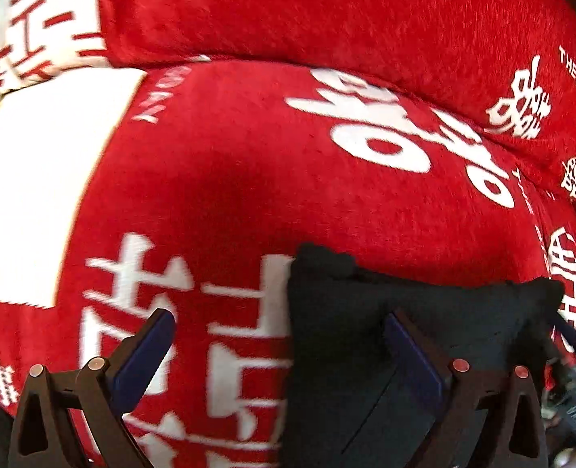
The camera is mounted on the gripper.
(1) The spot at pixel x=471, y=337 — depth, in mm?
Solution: 128 mm
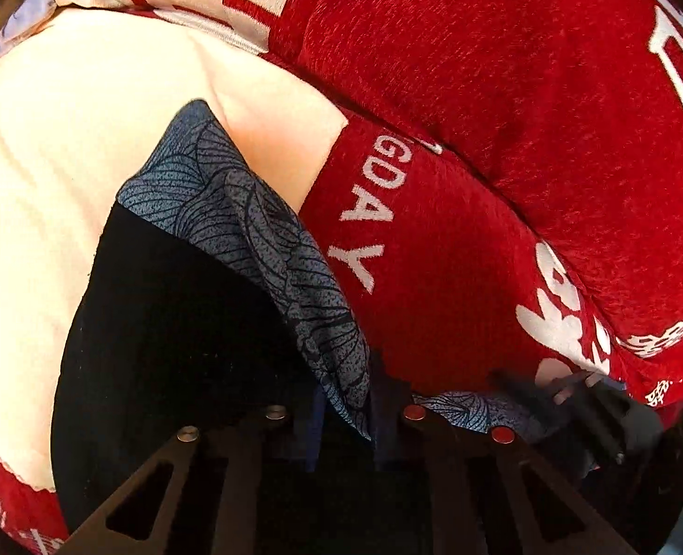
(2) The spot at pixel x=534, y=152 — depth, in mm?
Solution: 174 mm
